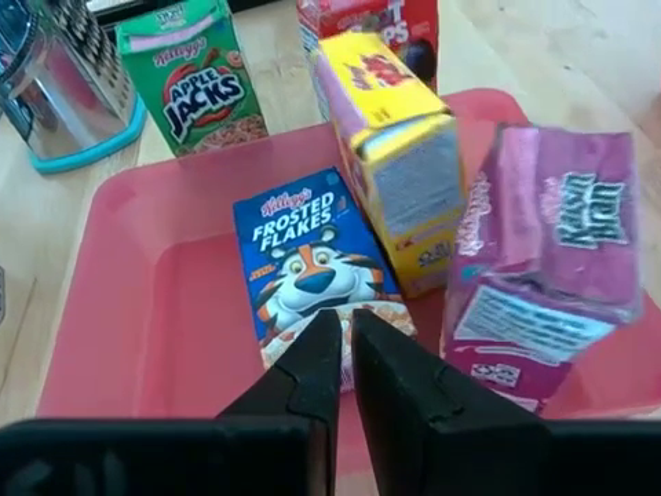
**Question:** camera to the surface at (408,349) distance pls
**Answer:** 0.083 meters

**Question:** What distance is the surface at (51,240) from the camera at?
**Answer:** 0.342 meters

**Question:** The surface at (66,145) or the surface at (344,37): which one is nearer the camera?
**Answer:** the surface at (344,37)

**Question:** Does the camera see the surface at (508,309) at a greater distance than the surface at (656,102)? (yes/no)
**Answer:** no

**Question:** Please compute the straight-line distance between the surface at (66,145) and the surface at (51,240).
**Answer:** 0.099 meters

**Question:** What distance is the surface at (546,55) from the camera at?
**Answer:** 0.381 meters

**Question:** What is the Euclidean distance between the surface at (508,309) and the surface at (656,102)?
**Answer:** 0.292 meters

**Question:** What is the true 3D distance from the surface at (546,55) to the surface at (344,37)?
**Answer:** 0.238 meters

